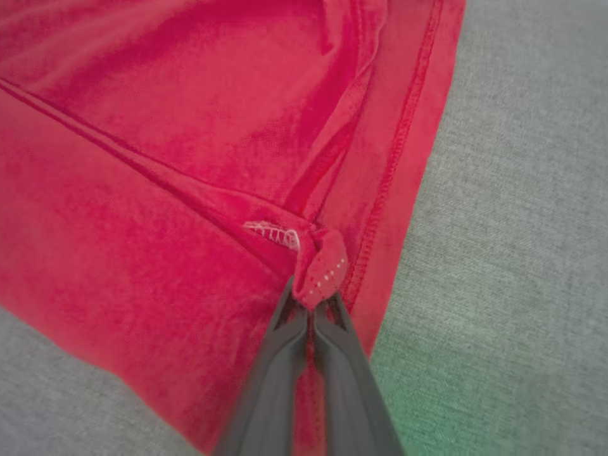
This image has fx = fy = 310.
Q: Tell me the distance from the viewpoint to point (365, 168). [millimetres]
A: 129 millimetres
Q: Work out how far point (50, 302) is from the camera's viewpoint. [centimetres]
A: 11.2 centimetres
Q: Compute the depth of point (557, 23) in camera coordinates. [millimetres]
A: 176 millimetres
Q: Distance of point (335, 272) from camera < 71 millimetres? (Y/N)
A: N
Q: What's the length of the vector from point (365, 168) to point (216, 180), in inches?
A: 2.3 inches
